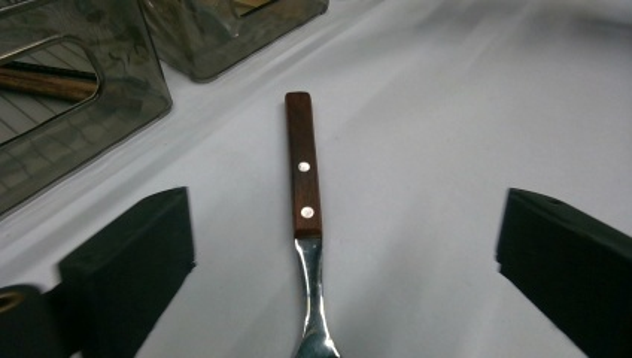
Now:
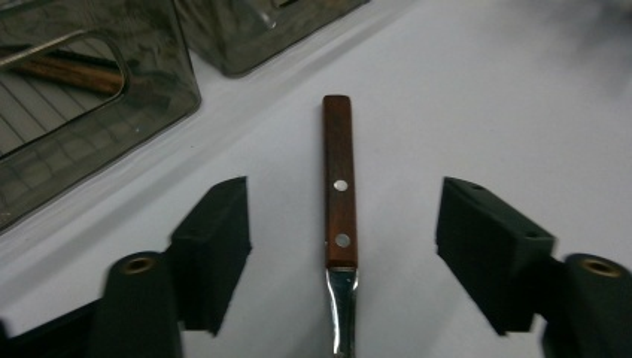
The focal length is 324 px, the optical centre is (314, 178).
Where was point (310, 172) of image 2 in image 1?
[277, 160]
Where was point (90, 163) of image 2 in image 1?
[67, 162]
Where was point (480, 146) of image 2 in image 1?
[428, 130]
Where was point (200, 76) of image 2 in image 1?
[170, 83]
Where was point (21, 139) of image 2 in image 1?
out of view
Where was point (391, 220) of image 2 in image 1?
[351, 195]
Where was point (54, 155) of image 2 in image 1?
[33, 154]
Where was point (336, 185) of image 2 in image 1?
[299, 167]
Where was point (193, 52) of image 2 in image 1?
[163, 62]
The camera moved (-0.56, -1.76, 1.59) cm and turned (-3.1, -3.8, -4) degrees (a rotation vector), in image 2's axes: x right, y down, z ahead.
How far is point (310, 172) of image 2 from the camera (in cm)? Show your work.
Same point in image 1: (277, 160)
Lens distortion: small
Corrected for the turn = (277, 160) rotated by (3.1, 3.8, 4) degrees = (300, 141)
Parallax in y = 141 - 172 = -31 px
Pixels from centre = 141 - 178 = -37 px
Depth = (focal length * move down - pixels from centre * move ahead) / parallax = (324 * (-1.76) - (-37) * 1.59) / (-31) = (-570.24 - (-58.83)) / (-31) = -511.41 / (-31) = 16.5 cm
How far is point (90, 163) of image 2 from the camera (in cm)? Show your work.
Same point in image 1: (67, 162)
Lens distortion: small
Corrected for the turn = (67, 162) rotated by (3.1, 3.8, 4) degrees = (100, 130)
Parallax in y = 130 - 163 = -33 px
Pixels from centre = 130 - 178 = -48 px
Depth = (focal length * move down - pixels from centre * move ahead) / parallax = (324 * (-1.76) - (-48) * 1.59) / (-33) = (-570.24 - (-76.32)) / (-33) = -493.92 / (-33) = 15.0 cm
